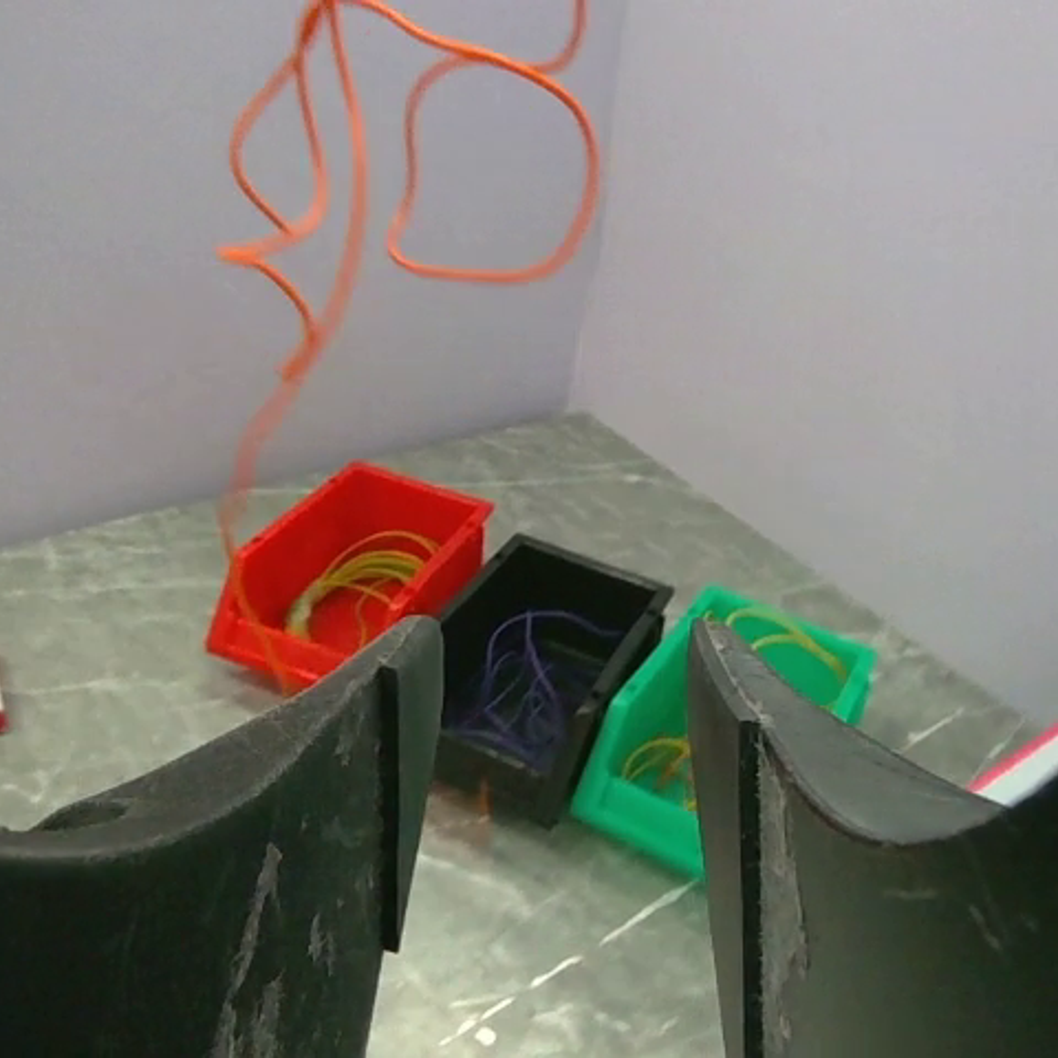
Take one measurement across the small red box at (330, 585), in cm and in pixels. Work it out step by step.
Actual size ≈ 19.4 cm
Edge pixels: (233, 660), (454, 491)
Apparent size = √((454 − 233)² + (660 − 491)²) = 278 px
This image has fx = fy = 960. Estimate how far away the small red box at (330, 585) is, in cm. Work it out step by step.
Distance = focal length × actual size / apparent size = 960 × 19.4 / 278 = 67.0 cm
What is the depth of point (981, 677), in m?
0.722
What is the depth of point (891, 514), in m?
0.753
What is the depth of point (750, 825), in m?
0.087
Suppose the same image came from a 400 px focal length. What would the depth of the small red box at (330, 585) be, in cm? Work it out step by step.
Distance = focal length × actual size / apparent size = 400 × 19.4 / 278 = 27.9 cm
